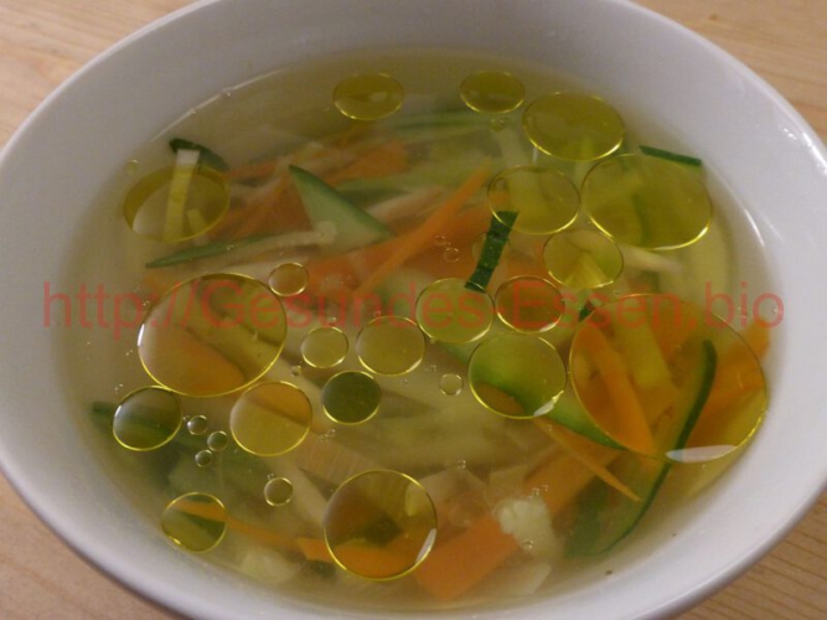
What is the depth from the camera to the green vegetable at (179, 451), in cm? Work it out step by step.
Opposite edges: (102, 434), (271, 474)
Actual span parallel to the image plane ≈ 3.6 cm
Apparent span = √((271 - 102)² + (474 - 434)²) = 174 px
Focal length ≈ 740 px
Distance from the camera = focal length · actual span / apparent span = 740 · 3.6 / 174 = 15.3 cm
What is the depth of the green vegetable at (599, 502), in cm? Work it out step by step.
Opposite edges: (716, 361), (567, 556)
Actual span parallel to the image plane ≈ 5.1 cm
Apparent span = √((716 - 567)² + (556 - 361)²) = 245 px
Distance from the camera = focal length · actual span / apparent span = 740 · 5.1 / 245 = 15.4 cm
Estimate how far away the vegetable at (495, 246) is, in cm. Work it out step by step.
Opposite edges: (507, 210), (475, 291)
Actual span parallel to the image plane ≈ 2.0 cm
Apparent span = √((507 - 475)² + (291 - 210)²) = 87 px
Distance from the camera = focal length · actual span / apparent span = 740 · 2.0 / 87 = 17.0 cm
